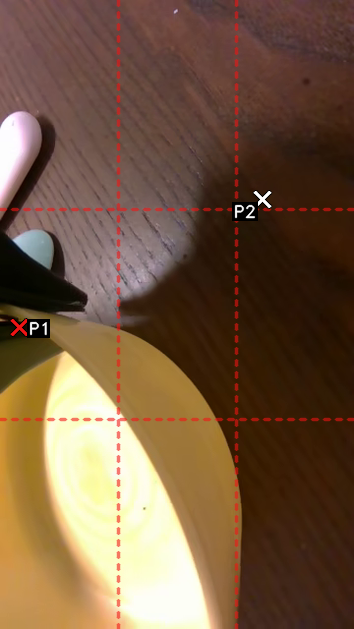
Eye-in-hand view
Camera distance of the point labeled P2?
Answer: 8.5 centimetres
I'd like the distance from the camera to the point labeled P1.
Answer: 6.7 centimetres
